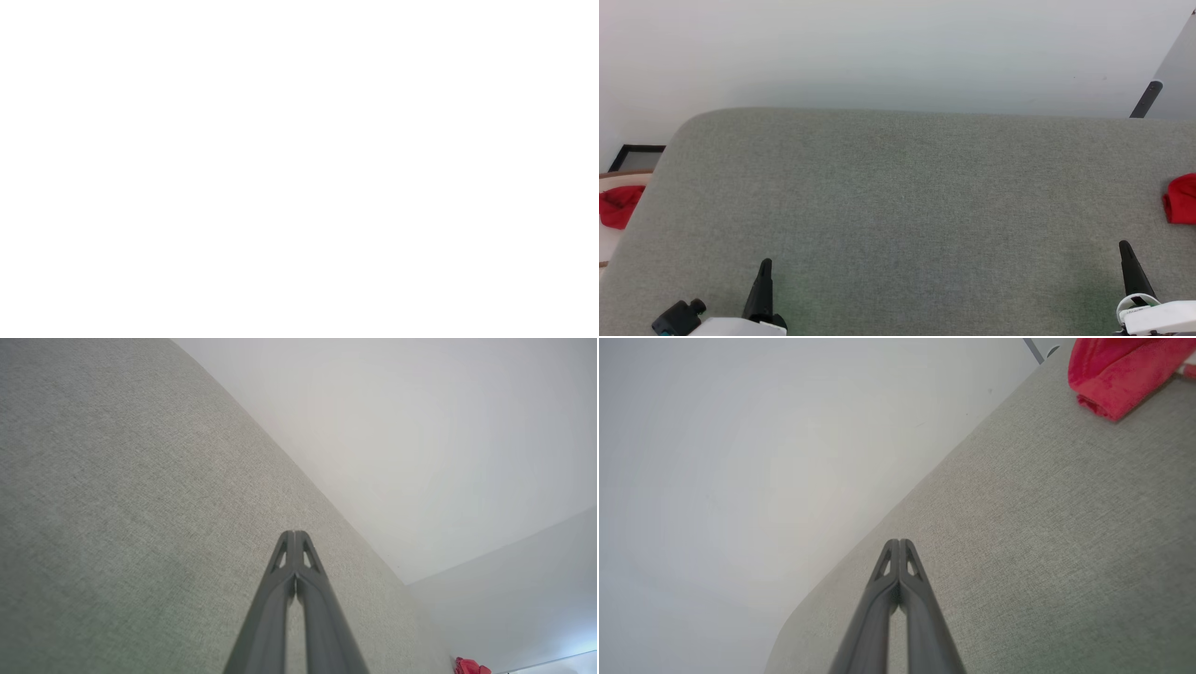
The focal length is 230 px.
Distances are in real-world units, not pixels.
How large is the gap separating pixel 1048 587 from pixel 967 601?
62 millimetres

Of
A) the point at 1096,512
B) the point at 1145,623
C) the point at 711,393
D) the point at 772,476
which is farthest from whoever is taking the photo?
the point at 772,476

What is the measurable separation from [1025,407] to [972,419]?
282mm

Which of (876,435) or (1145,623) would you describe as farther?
(876,435)

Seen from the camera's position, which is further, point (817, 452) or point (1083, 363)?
point (817, 452)

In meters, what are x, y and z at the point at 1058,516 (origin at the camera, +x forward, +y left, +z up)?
(0.165, -0.117, -0.007)

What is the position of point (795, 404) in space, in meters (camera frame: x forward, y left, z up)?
(0.504, 0.224, 0.225)

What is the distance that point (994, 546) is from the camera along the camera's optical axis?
0.194m

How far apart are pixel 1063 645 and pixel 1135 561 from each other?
60 millimetres

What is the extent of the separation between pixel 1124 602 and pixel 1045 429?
0.549 ft

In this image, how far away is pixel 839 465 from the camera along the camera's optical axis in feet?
1.909

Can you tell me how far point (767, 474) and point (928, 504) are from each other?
44.5 centimetres

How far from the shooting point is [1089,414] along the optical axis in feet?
0.625

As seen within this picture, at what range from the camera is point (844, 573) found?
435 mm

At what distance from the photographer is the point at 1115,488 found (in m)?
0.144

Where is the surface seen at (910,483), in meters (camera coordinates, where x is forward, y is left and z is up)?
(0.634, -0.037, 0.062)

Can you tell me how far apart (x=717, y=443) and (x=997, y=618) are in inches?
25.01

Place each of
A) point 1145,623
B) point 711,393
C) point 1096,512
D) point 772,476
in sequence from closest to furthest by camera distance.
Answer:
point 1145,623 < point 1096,512 < point 711,393 < point 772,476

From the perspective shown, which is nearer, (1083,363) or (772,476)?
(1083,363)

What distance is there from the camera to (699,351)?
16.12 inches

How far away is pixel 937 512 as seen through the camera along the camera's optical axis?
290mm

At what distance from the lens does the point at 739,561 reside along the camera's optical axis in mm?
675

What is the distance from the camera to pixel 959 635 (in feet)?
0.584
